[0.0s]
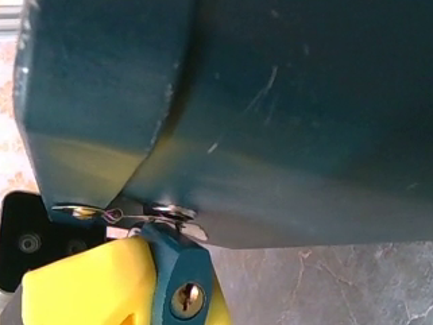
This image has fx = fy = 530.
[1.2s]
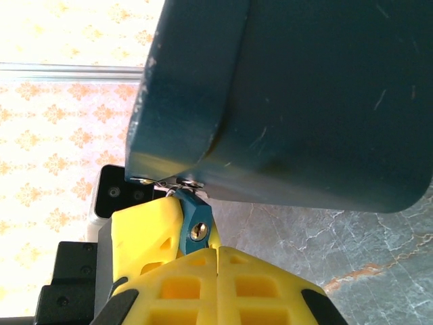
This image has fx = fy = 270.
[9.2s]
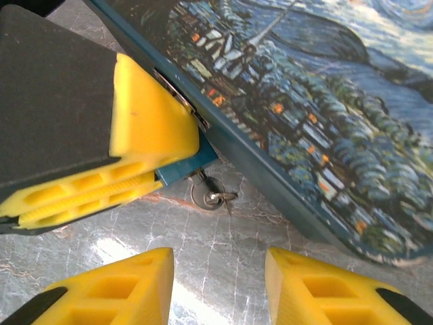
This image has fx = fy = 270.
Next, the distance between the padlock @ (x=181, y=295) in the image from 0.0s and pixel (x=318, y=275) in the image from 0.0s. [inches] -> 5.3 inches
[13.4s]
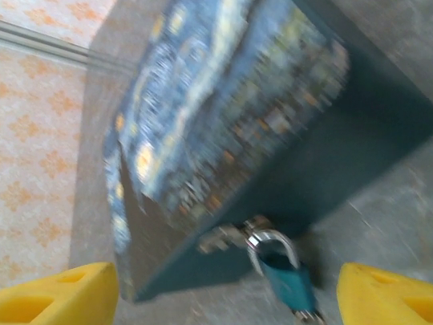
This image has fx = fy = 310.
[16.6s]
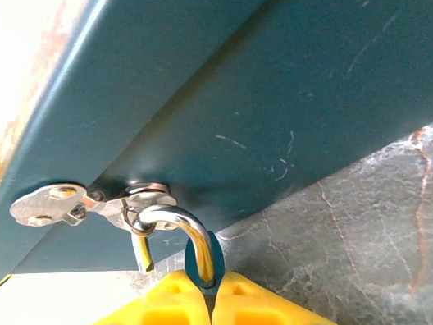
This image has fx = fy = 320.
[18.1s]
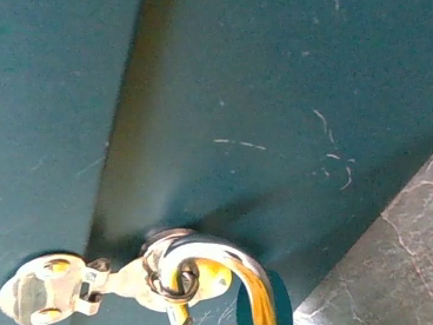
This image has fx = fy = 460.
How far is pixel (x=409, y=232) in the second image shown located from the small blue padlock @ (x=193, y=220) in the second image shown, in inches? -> 3.7 inches
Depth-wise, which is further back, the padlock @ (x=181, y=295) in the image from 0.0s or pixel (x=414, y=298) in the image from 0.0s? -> pixel (x=414, y=298) in the image from 0.0s
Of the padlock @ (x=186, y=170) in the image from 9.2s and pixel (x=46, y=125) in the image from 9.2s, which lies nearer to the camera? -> pixel (x=46, y=125) in the image from 9.2s
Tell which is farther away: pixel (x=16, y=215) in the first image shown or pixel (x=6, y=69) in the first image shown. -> pixel (x=6, y=69) in the first image shown
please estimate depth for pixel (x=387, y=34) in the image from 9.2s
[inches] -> 3.3 inches
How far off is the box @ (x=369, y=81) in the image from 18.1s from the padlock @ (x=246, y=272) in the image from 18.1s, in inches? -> 1.5 inches
